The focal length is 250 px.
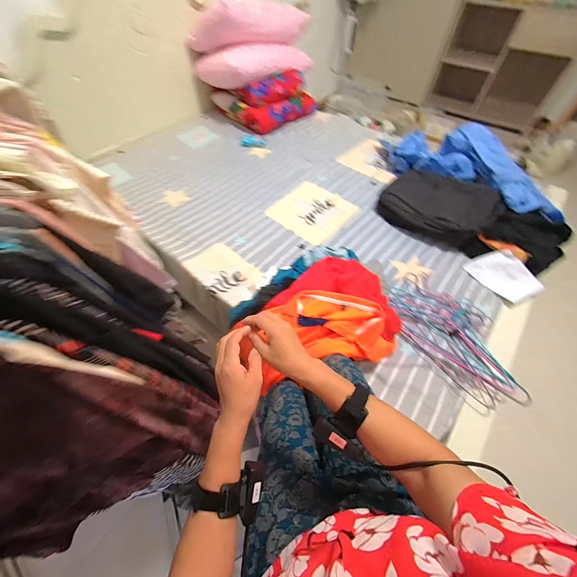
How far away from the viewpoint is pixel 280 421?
0.60 m

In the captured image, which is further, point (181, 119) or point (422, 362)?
point (181, 119)

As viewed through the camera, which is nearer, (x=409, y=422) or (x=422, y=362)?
(x=409, y=422)

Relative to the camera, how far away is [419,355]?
78.2 centimetres

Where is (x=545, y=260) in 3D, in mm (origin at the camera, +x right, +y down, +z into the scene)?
(1028, -113, 1002)

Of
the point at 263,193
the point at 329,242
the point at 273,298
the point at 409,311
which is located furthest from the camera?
the point at 263,193

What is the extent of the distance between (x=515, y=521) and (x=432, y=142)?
2.52m

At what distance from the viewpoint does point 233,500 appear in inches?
13.03

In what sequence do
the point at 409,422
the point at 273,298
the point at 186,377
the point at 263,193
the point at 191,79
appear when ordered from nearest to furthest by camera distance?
the point at 409,422 < the point at 186,377 < the point at 273,298 < the point at 263,193 < the point at 191,79

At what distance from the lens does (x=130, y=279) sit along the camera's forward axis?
514 mm

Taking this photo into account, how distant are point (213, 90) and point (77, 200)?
1568 millimetres

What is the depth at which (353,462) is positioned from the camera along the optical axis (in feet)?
1.66

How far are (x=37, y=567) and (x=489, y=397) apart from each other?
5.071ft

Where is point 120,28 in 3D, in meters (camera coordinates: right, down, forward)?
(-0.839, -1.297, 1.250)

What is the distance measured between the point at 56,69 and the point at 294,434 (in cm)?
184.3

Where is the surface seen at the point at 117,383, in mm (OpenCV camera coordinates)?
(-226, 125, 330)

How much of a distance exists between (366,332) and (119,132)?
1798 mm

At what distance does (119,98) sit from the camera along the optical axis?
1413mm

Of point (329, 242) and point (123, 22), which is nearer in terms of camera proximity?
point (329, 242)

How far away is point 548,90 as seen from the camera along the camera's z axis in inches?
71.82

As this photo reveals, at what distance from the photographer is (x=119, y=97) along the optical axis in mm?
1411

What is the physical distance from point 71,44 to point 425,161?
5.705 feet

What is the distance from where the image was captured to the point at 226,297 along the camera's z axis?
0.90 metres
